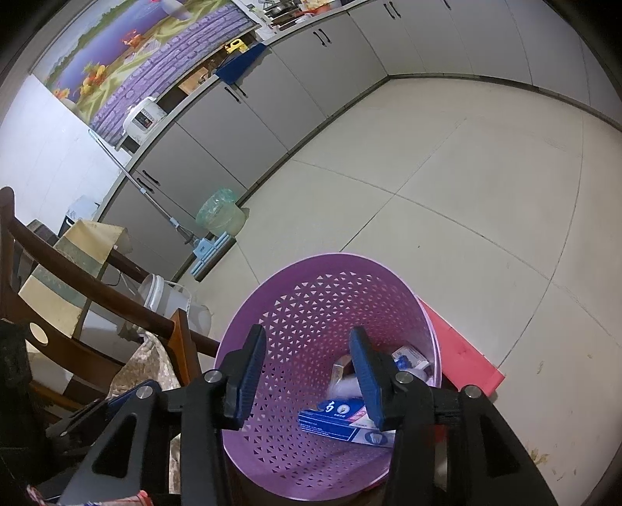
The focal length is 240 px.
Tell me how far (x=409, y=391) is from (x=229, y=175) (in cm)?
150.7

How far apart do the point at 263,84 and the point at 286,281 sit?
1438 millimetres

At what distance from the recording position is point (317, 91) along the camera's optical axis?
1.28m

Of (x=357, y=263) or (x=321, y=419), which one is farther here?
(x=321, y=419)

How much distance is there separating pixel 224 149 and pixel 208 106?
294 millimetres

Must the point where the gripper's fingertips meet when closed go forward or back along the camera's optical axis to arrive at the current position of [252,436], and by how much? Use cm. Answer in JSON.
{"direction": "forward", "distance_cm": 6.3}

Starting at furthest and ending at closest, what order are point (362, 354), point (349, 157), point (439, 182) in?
point (349, 157)
point (439, 182)
point (362, 354)

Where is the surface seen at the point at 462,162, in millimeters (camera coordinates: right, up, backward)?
(573, 388, -676)

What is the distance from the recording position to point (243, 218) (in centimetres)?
132.5

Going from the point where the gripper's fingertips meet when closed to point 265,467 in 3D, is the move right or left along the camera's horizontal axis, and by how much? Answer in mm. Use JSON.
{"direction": "left", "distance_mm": 37}

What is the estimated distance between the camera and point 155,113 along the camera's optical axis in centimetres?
102.0

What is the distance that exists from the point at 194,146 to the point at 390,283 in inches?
54.68

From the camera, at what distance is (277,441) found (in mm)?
204

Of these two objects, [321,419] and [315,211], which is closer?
[321,419]

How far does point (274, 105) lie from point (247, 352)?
5.079ft

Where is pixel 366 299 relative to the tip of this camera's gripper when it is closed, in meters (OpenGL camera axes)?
(0.065, 0.002, -0.127)

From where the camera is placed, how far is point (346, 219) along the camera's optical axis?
2.839 feet

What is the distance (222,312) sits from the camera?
101.4 cm

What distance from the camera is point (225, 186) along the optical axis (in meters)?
1.37

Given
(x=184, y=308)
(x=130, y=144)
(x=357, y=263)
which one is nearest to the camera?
(x=357, y=263)

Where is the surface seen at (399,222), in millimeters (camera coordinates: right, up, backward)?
(299, 145, -720)

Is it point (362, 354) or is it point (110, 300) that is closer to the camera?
point (362, 354)

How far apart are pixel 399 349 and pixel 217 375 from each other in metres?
0.30

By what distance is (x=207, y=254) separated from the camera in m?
1.23

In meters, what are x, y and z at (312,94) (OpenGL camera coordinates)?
(0.041, 1.151, -1.282)

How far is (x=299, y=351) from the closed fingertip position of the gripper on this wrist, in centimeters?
19.0

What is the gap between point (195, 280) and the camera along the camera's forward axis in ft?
4.36
